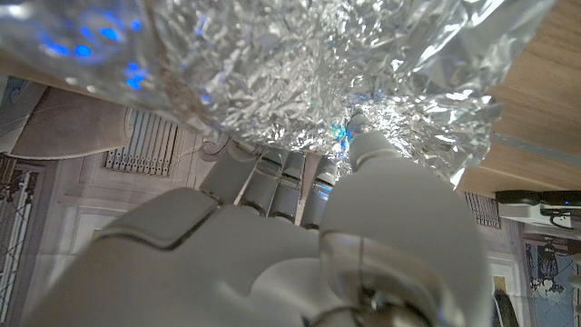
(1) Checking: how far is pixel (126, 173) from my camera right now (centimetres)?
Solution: 43.8 cm
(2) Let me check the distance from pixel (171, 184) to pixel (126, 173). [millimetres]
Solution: 95 mm
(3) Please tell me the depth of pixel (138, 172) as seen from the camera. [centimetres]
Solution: 44.1 cm
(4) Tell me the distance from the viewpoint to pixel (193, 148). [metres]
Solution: 0.464 m
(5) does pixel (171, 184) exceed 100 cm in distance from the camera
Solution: nope
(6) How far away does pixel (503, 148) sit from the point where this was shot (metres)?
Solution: 0.289 m
